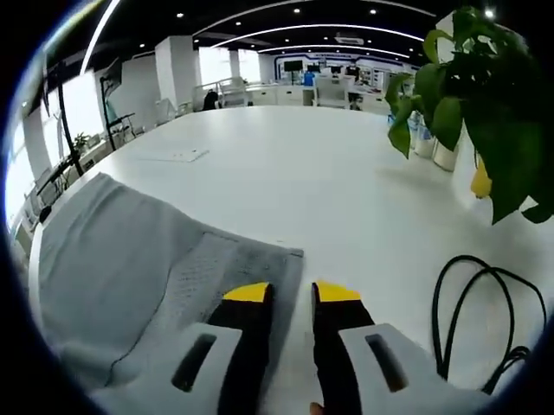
Question: Point (305, 73) is how far from the camera?
Answer: 2.71 m.

Question: Point (171, 284) is how far from the camera?
Answer: 0.12 m.

Question: Point (244, 320) is how far from the camera?
Answer: 0.07 m.

Question: Point (268, 87) is how far from the camera?
Answer: 2.29 m.

Question: Point (178, 113) is how far from the camera?
Answer: 2.89 m.

